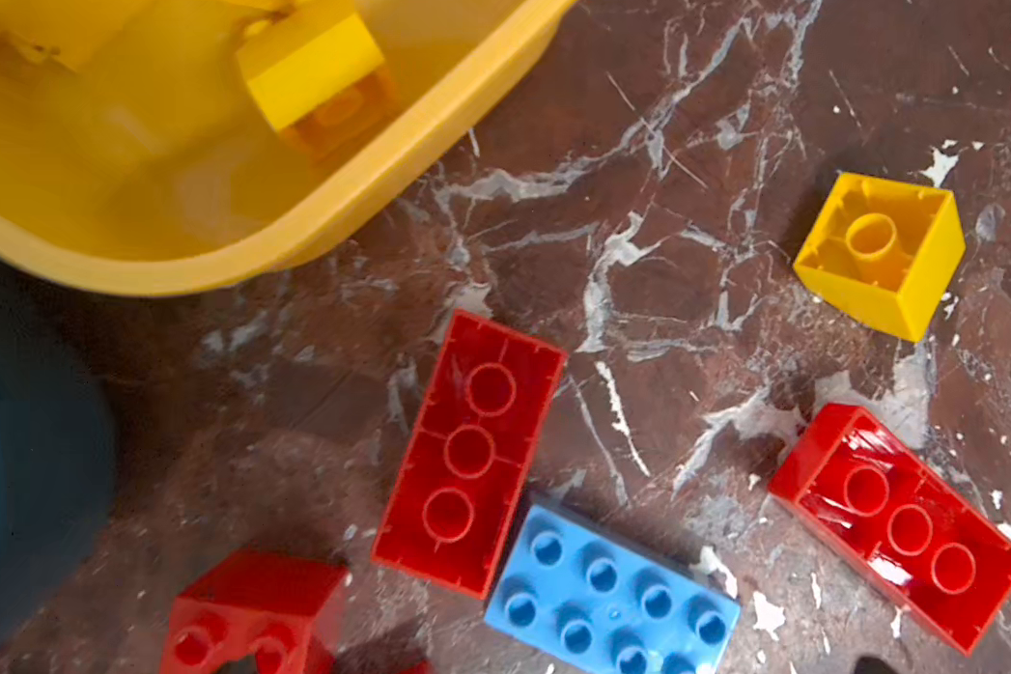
Is it true or false that the blue brick at (603,606) lies on the side of the yellow brick at (880,256) opposite the right?

True

Would the yellow brick at (880,256) have to move rightward in the picture to reach its centre?

No

Which of the blue brick at (603,606) or the yellow brick at (880,256) would a wiper moving downward from the image's top border reach sooner?

The yellow brick

From which side should air be blown at the yellow tub at (121,176) to move it toward the photo's middle, left or right?

Left

